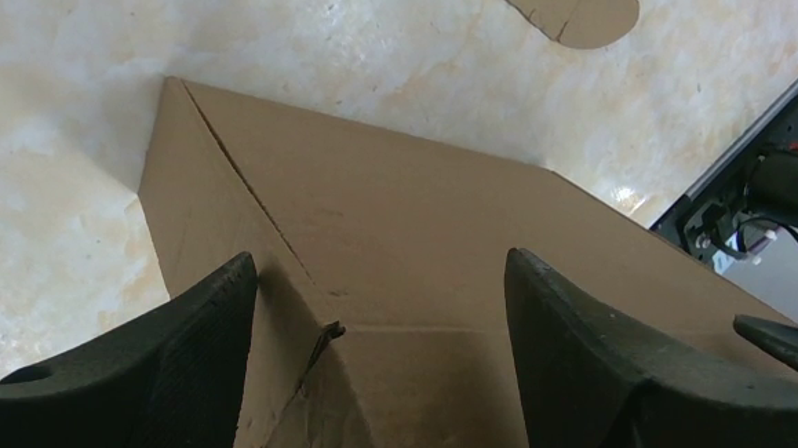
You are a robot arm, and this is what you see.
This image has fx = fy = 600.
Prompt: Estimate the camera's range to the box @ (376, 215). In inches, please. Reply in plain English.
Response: About 7.9 in.

